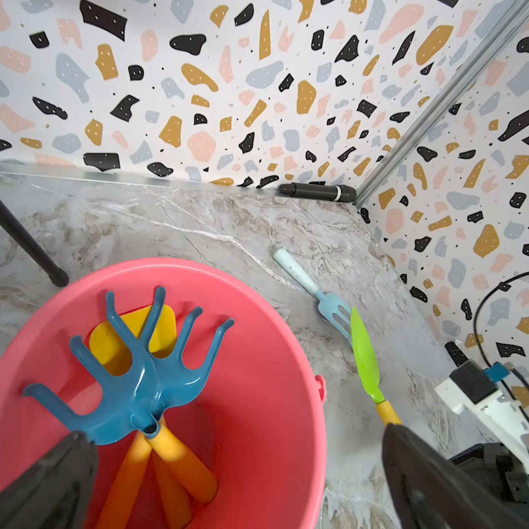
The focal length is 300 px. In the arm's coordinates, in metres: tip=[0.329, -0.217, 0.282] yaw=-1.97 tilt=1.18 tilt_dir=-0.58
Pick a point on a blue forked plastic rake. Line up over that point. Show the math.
Blue forked plastic rake: pixel (158, 384)
Going straight down, the gripper lands at: (133, 497)
Gap right in the image ~ -0.004 m
Gap up in the image ~ 0.072 m
Image right, in the arm's axes = (cos(yaw), sin(yaw)) = (cos(-1.97), sin(-1.97)) = (-0.389, -0.921)
Image up, in the arm's axes = (-sin(yaw), cos(yaw)) = (0.921, -0.389)
Move = gap right * image right + gap up * image up = -0.004 * (-0.389, -0.921) + 0.072 * (0.921, -0.389) = (0.068, -0.024) m
New position = tip + move = (0.329, -0.217) + (0.068, -0.024) = (0.397, -0.241) m
Distance to move = sqrt(0.068**2 + (-0.024)**2) = 0.072 m
Lined up before moving (within 0.02 m)? 0.072 >= 0.02, so no
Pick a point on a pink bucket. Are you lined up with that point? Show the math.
Pink bucket: pixel (251, 426)
Going straight down, the gripper lands at: (133, 497)
Gap right in the image ~ 0.091 m
Gap up in the image ~ 0.051 m
Image right, in the arm's axes = (cos(yaw), sin(yaw)) = (cos(-1.97), sin(-1.97)) = (-0.389, -0.921)
Image up, in the arm's axes = (-sin(yaw), cos(yaw)) = (0.921, -0.389)
Move = gap right * image right + gap up * image up = 0.091 * (-0.389, -0.921) + 0.051 * (0.921, -0.389) = (0.012, -0.104) m
New position = tip + move = (0.329, -0.217) + (0.012, -0.104) = (0.341, -0.321) m
Distance to move = sqrt(0.012**2 + (-0.104)**2) = 0.105 m
Lined up (within 0.02 m)? 0.105 >= 0.02, so no
